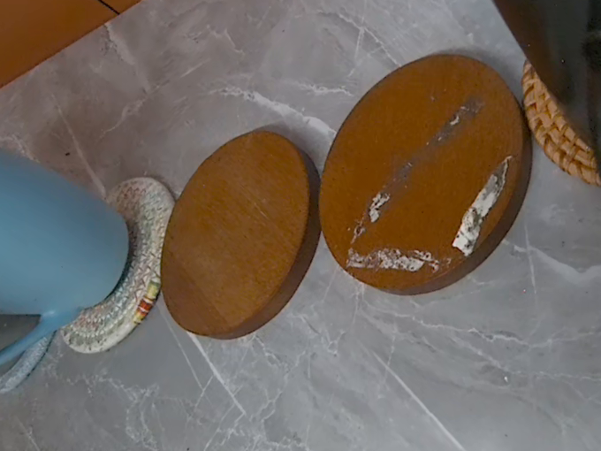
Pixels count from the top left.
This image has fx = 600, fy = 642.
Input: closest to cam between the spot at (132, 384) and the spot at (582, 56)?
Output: the spot at (582, 56)
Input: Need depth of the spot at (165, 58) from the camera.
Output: 47.7cm
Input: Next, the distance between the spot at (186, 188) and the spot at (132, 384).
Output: 10.8cm
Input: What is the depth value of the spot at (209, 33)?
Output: 45.0cm
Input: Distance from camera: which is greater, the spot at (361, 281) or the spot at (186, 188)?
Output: the spot at (186, 188)
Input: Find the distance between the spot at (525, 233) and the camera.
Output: 23.2cm
